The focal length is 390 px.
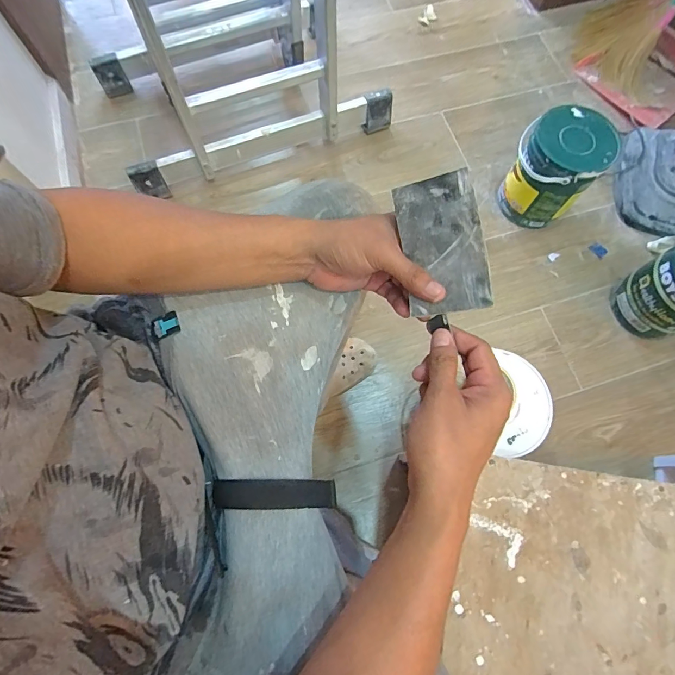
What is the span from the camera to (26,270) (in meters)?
0.28

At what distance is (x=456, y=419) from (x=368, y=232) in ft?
0.56

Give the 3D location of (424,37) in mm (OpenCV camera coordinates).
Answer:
(261, -897, 1165)

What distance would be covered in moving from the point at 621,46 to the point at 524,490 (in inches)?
51.61

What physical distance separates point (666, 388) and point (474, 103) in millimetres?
873

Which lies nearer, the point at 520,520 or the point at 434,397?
the point at 434,397

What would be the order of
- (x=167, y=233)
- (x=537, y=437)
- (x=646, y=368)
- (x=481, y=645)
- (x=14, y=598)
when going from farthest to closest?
1. (x=646, y=368)
2. (x=537, y=437)
3. (x=481, y=645)
4. (x=167, y=233)
5. (x=14, y=598)

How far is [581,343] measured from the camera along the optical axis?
2.909 ft

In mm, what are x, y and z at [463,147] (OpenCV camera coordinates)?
(333, -502, 1025)

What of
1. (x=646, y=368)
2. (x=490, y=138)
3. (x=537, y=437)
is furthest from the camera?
(x=490, y=138)

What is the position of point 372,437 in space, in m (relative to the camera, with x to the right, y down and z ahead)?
(0.073, 0.208, 0.812)

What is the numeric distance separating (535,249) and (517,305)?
16.2cm

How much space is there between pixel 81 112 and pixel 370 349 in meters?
1.03

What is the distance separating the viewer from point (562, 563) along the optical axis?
454 millimetres

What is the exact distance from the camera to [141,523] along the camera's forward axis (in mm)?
285

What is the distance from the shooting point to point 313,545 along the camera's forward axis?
1.126 feet

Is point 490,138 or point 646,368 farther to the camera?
point 490,138

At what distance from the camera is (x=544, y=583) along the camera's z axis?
0.45 m

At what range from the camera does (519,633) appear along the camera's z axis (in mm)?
431

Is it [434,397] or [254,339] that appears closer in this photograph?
[434,397]

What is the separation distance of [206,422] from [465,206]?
0.30 metres

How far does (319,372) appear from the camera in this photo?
40.1 cm

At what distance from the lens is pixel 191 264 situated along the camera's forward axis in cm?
34.6
